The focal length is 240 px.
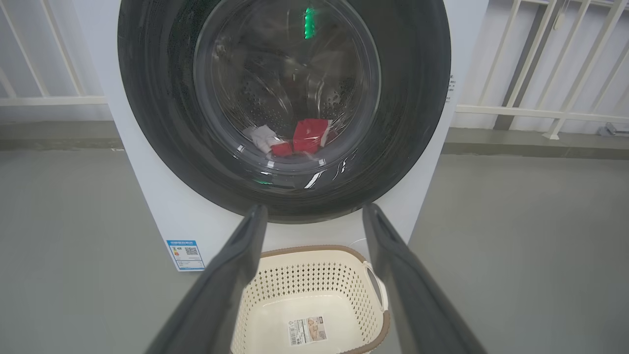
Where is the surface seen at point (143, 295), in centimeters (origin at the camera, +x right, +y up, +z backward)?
(-41.2, -30.2, -56.9)

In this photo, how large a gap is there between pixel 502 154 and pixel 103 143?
190.9 centimetres

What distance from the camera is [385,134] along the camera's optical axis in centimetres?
39.9

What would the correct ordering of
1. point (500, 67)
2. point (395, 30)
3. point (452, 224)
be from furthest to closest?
1. point (500, 67)
2. point (452, 224)
3. point (395, 30)

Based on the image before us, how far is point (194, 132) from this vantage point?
0.40m

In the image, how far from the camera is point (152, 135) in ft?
1.22

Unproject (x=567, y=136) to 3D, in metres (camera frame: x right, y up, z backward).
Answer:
(1.372, 0.190, -1.229)

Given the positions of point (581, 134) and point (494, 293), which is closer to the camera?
point (494, 293)

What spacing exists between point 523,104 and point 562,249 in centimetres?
86.6

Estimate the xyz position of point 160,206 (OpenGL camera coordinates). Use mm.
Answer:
(-315, -73, -493)

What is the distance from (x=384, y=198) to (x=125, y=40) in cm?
49.7

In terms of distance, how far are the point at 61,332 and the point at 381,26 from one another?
33.89 inches

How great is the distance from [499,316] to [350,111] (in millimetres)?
574

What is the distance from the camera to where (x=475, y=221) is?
0.79m

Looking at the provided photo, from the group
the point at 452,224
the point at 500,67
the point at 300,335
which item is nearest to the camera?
the point at 300,335

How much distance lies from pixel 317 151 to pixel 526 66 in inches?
50.29

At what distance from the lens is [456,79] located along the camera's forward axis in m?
0.38

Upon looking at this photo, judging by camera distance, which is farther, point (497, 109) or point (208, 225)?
point (497, 109)

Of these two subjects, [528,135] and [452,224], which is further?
[528,135]

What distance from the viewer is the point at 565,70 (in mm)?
1105

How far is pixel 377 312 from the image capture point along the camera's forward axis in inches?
17.20

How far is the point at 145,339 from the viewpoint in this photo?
48.4 centimetres

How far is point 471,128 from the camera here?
1363mm
